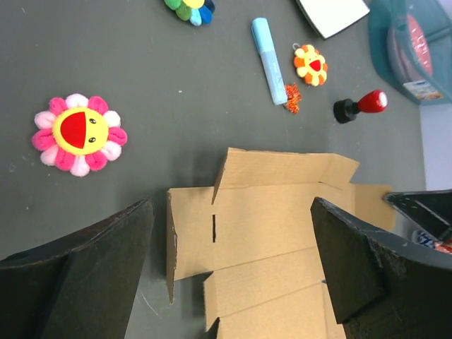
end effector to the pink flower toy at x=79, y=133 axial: 3.1 in
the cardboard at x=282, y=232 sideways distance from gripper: right: 2.6 in
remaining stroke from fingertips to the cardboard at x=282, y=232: 3.4 in
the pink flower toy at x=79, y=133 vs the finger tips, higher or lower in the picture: higher
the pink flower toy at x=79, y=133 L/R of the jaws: left
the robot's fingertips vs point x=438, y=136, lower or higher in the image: lower
